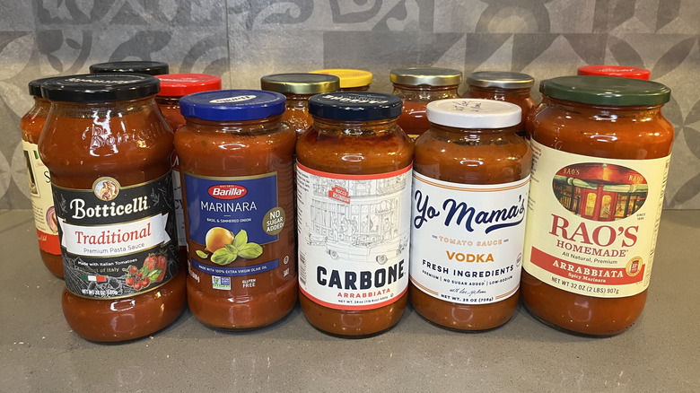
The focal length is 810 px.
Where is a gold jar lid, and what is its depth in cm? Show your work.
Position in the image: (300, 83)
Endpoints: (260, 82), (339, 83)
Apparent size = sqrt((339 - 260)^2 + (83 - 82)^2) = 79 px
Actual size: about 6.2 cm
Distance from the camera = focal length * actual size / apparent size = 810 * 6.2 / 79 = 63.6 cm
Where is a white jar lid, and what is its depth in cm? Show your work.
Position in the image: (474, 113)
Endpoints: (426, 111), (520, 115)
Apparent size = sqrt((520 - 426)^2 + (115 - 111)^2) = 94 px
Actual size: about 6.5 cm
Distance from the camera = focal length * actual size / apparent size = 810 * 6.5 / 94 = 56.0 cm
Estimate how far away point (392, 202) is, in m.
0.572
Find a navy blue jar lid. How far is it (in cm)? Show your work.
Position in the image: (232, 105)
Endpoints: (179, 106), (284, 103)
Apparent size = sqrt((284 - 179)^2 + (106 - 103)^2) = 105 px
Actual size: about 7.1 cm
Distance from the camera = focal length * actual size / apparent size = 810 * 7.1 / 105 = 54.8 cm
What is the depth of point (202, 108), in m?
0.550
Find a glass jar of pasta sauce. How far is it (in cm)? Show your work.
Position in the image: (112, 205)
Endpoints: (96, 74), (128, 339)
Apparent size = sqrt((128 - 96)^2 + (339 - 74)^2) = 267 px
Actual size: about 18.7 cm
Distance from the camera = focal length * actual size / apparent size = 810 * 18.7 / 267 = 56.7 cm
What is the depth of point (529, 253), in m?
0.615
